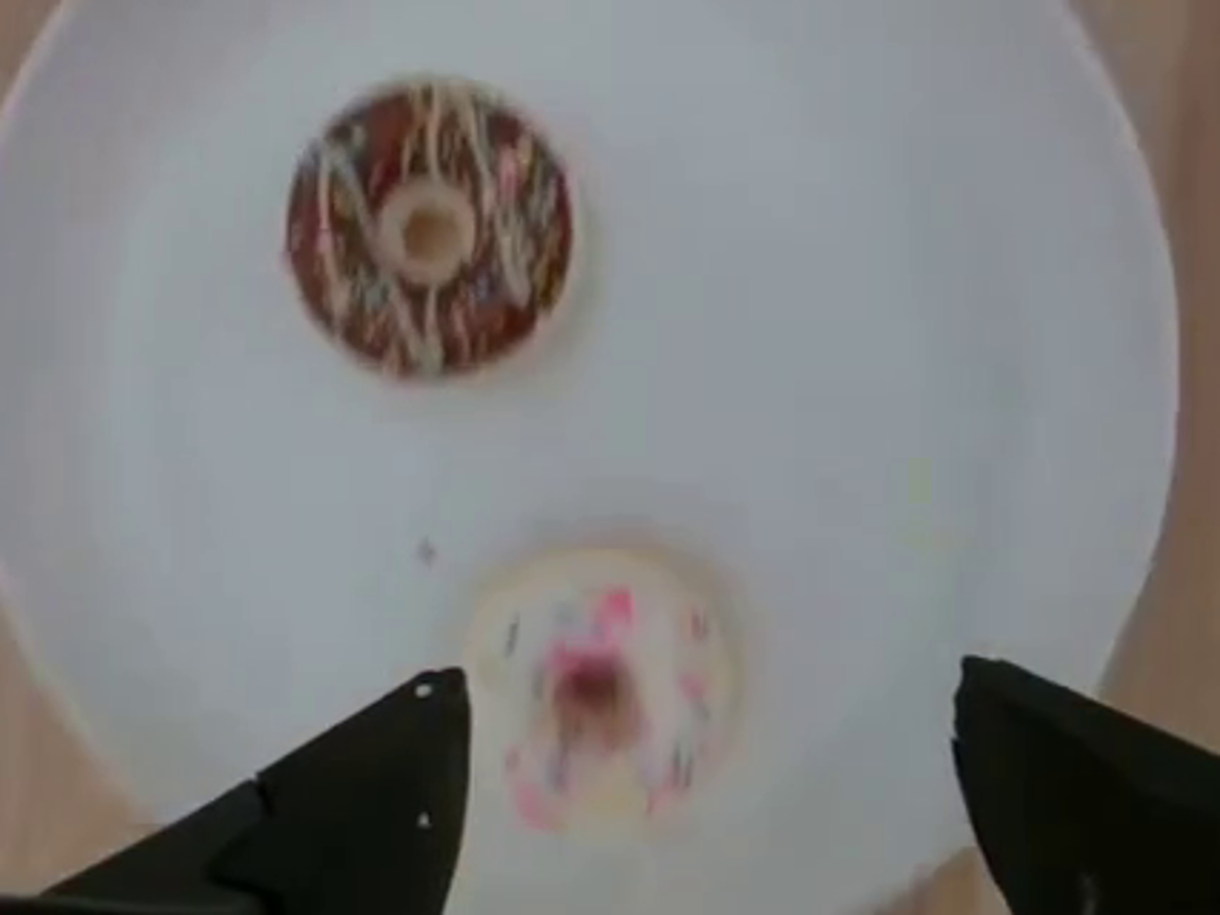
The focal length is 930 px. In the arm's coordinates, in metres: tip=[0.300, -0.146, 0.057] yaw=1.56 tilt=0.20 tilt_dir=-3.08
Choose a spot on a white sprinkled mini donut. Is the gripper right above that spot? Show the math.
White sprinkled mini donut: at (590, 687)
Going straight down, the gripper lands at: (682, 589)
Error right in the picture: about -0.016 m
Error up in the picture: about -0.018 m
Picture right, in the arm's axes = (cos(yaw), sin(yaw)) = (cos(1.56), sin(1.56)) = (0.011, 1.000)
Picture up, in the arm's axes = (-sin(yaw), cos(yaw)) = (-1.000, 0.011)
Move = error right * picture right + error up * picture up = -0.016 * (0.011, 1.000) + (-0.018) * (-1.000, 0.011) = (0.018, -0.016) m
New position = tip + move = (0.300, -0.146) + (0.018, -0.016) = (0.318, -0.162) m
Length of the move = sqrt(0.018^2 + (-0.016)^2) = 0.024 m
Lined up (within 0.02 m)? 0.024 >= 0.02, so no
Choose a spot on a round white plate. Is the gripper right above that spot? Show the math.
Round white plate: at (987, 315)
Going straight down, the gripper lands at: (682, 589)
Error right in the picture: about 0.052 m
Error up in the picture: about 0.047 m
Picture right, in the arm's axes = (cos(yaw), sin(yaw)) = (cos(1.56), sin(1.56)) = (0.011, 1.000)
Picture up, in the arm's axes = (-sin(yaw), cos(yaw)) = (-1.000, 0.011)
Move = error right * picture right + error up * picture up = 0.052 * (0.011, 1.000) + 0.047 * (-1.000, 0.011) = (-0.046, 0.053) m
New position = tip + move = (0.300, -0.146) + (-0.046, 0.053) = (0.254, -0.093) m
Length of the move = sqrt((-0.046)^2 + 0.053^2) = 0.070 m
Lined up (within 0.02 m)? 0.070 >= 0.02, so no
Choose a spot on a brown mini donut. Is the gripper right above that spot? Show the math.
Brown mini donut: at (435, 233)
Going straight down, the gripper lands at: (682, 589)
Error right in the picture: about -0.040 m
Error up in the picture: about 0.059 m
Picture right, in the arm's axes = (cos(yaw), sin(yaw)) = (cos(1.56), sin(1.56)) = (0.011, 1.000)
Picture up, in the arm's axes = (-sin(yaw), cos(yaw)) = (-1.000, 0.011)
Move = error right * picture right + error up * picture up = -0.040 * (0.011, 1.000) + 0.059 * (-1.000, 0.011) = (-0.059, -0.039) m
New position = tip + move = (0.300, -0.146) + (-0.059, -0.039) = (0.241, -0.185) m
Length of the move = sqrt((-0.059)^2 + (-0.039)^2) = 0.071 m
Lined up (within 0.02 m)? 0.071 >= 0.02, so no
